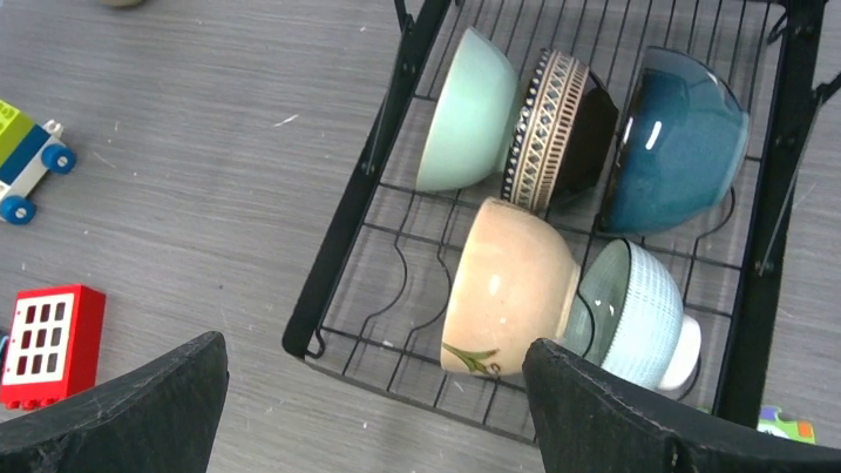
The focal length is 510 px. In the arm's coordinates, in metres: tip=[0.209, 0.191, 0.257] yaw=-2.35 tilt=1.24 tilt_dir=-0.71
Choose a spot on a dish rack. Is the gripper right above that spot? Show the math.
Dish rack: pixel (364, 325)
Spot straight below the gripper: (443, 425)
Gap right in the image ≈ -0.055 m
Gap up in the image ≈ 0.074 m
Image right, in the arm's axes = (cos(yaw), sin(yaw)) = (cos(-2.35), sin(-2.35)) = (-0.703, -0.711)
Image up, in the arm's axes = (-sin(yaw), cos(yaw)) = (0.711, -0.703)
Move = gap right × image right + gap up × image up = -0.055 × (-0.703, -0.711) + 0.074 × (0.711, -0.703) = (0.091, -0.013) m
Target = tip + move = (0.209, 0.191) + (0.091, -0.013) = (0.300, 0.178) m
Distance to move = √(0.091² + (-0.013)²) = 0.092 m
Lined up (within 0.02 m)? 0.092 ≥ 0.02, so no
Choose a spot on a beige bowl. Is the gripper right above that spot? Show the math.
Beige bowl: pixel (520, 269)
Spot straight below the gripper: (443, 425)
Gap right in the image ≈ 0.056 m
Gap up in the image ≈ 0.072 m
Image right, in the arm's axes = (cos(yaw), sin(yaw)) = (cos(-2.35), sin(-2.35)) = (-0.703, -0.711)
Image up, in the arm's axes = (-sin(yaw), cos(yaw)) = (0.711, -0.703)
Move = gap right × image right + gap up × image up = 0.056 × (-0.703, -0.711) + 0.072 × (0.711, -0.703) = (0.012, -0.090) m
Target = tip + move = (0.209, 0.191) + (0.012, -0.090) = (0.221, 0.101) m
Distance to move = √(0.012² + (-0.090)²) = 0.091 m
Lined up (within 0.02 m)? 0.091 ≥ 0.02, so no
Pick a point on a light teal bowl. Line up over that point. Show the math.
Light teal bowl: pixel (468, 141)
Spot straight below the gripper: (443, 425)
Gap right in the image ≈ 0.033 m
Gap up in the image ≈ 0.172 m
Image right, in the arm's axes = (cos(yaw), sin(yaw)) = (cos(-2.35), sin(-2.35)) = (-0.703, -0.711)
Image up, in the arm's axes = (-sin(yaw), cos(yaw)) = (0.711, -0.703)
Move = gap right × image right + gap up × image up = 0.033 × (-0.703, -0.711) + 0.172 × (0.711, -0.703) = (0.099, -0.144) m
Target = tip + move = (0.209, 0.191) + (0.099, -0.144) = (0.308, 0.047) m
Distance to move = √(0.099² + (-0.144)²) = 0.175 m
Already lined up (within 0.02 m)? 0.175 ≥ 0.02, so no
